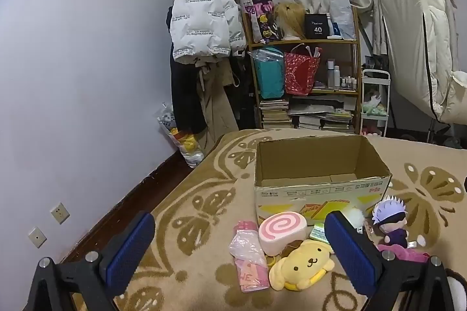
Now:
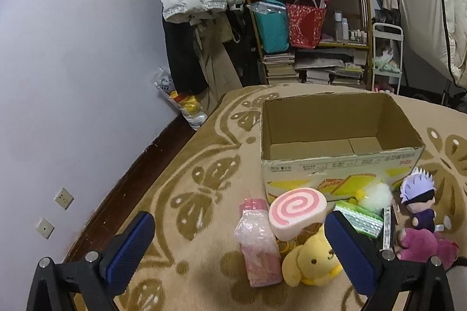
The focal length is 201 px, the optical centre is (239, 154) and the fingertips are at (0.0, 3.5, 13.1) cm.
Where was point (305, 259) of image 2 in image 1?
[289, 267]
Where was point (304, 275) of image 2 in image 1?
[288, 281]
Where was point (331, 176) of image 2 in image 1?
[310, 202]
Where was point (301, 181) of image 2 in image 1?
[285, 206]
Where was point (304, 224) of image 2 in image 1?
[287, 240]
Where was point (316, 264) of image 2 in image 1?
[297, 271]
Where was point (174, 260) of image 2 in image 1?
[174, 271]
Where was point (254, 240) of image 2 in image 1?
[245, 253]
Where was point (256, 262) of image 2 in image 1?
[247, 270]
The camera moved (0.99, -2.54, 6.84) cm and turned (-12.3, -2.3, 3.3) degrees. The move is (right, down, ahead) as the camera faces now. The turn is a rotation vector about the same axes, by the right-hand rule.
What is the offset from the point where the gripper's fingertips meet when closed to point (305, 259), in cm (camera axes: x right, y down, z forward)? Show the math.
Same point in image 1: (289, 267)
Lens distortion: large, but it mostly cancels out here
Without the rotation = (289, 267) rotated by (12.3, 2.3, -3.3) degrees = (298, 214)
Disparity in y = 214 - 259 = -45 px
Pixels from centre = 214 - 154 = 60 px
Depth = (focal length × move down - pixels from centre × move ahead) / disparity = (201 × (-2.54) - 60 × 6.84) / (-45) = (-510.54 - 410.4) / (-45) = -920.94 / (-45) = 20.5 cm
Right of the camera ≈ 7.8 cm
Down from the camera ≈ 12.4 cm
Offset = (right, down, depth) - fingertips = (7.8, 12.4, 20.5) - (0.0, 3.5, 13.1) = (7.8, 8.9, 7.4) cm
Between the fingers? no
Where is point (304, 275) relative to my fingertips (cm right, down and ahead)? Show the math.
Same point in image 1: (288, 281)
Lens distortion: large, but it mostly cancels out here
Without the rotation = (288, 281) rotated by (12.3, 2.3, -3.3) degrees = (297, 225)
Disparity in y = 225 - 275 = -50 px
Pixels from centre = 225 - 154 = 71 px
Depth = (focal length × move down - pixels from centre × move ahead) / disparity = (201 × (-2.54) - 71 × 6.84) / (-50) = (-510.54 - 485.64) / (-50) = -996.18 / (-50) = 19.9 cm
Right of the camera ≈ 7.7 cm
Down from the camera ≈ 14.4 cm
Offset = (right, down, depth) - fingertips = (7.7, 14.4, 19.9) - (0.0, 3.5, 13.1) = (7.7, 10.9, 6.8) cm
Between the fingers? no
